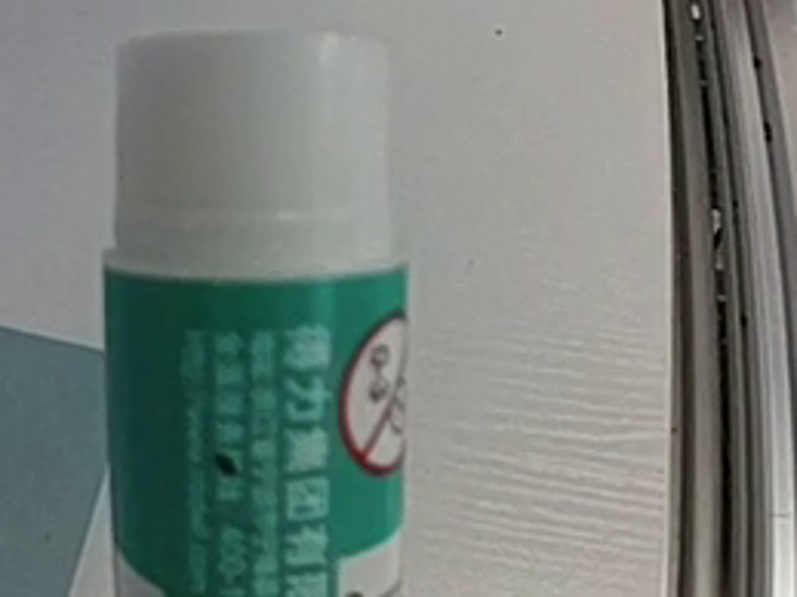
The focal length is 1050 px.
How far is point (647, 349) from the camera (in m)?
0.34
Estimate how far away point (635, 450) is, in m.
0.32
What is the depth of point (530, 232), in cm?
37.0
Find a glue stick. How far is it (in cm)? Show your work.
Pixel: (247, 453)
Edges: (109, 476), (405, 468)
Span in the image = sqrt((405 - 109)^2 + (476 - 468)^2) = 296 px
True span ≈ 1.8 cm
Distance = focal length * true span / span in the image = 1050 * 1.8 / 296 = 6.4 cm
